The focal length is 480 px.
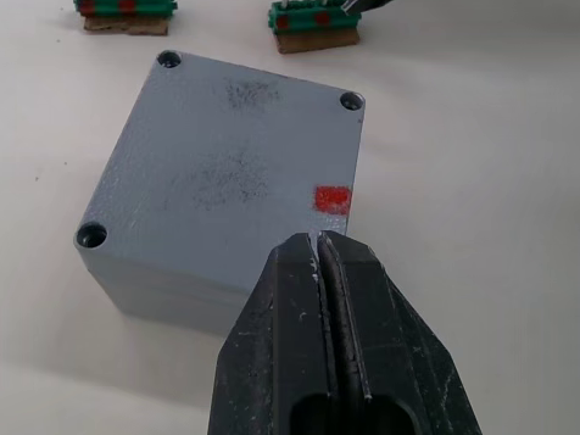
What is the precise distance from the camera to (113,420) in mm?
151

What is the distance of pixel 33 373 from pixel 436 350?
137 mm

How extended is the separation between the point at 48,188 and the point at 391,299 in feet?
0.52

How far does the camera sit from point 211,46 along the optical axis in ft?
0.77

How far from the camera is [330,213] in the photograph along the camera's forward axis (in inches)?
5.20

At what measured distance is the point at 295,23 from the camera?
226mm

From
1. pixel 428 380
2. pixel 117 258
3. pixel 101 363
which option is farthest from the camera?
pixel 101 363

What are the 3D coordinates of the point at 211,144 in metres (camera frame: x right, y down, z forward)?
(-0.023, -0.021, 0.137)

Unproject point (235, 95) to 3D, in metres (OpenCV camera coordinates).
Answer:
(-0.017, -0.038, 0.147)

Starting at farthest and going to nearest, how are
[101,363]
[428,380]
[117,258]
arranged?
[101,363] → [117,258] → [428,380]

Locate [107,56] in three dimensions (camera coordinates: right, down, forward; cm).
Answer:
(-8.6, -7.6, 22.0)

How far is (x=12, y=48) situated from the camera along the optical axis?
0.22 m

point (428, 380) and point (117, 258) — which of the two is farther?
point (117, 258)

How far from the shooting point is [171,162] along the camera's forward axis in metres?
0.13

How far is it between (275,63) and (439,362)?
0.20 meters

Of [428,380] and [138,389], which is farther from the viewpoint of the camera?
[138,389]

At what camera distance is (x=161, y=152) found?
13.4 centimetres

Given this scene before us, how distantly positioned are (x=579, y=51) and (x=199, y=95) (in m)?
0.25

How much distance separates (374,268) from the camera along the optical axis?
77mm

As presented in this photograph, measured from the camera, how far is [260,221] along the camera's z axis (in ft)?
0.42

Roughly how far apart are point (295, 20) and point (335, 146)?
0.359ft

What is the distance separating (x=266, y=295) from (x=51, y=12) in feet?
0.74

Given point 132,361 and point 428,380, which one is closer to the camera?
point 428,380
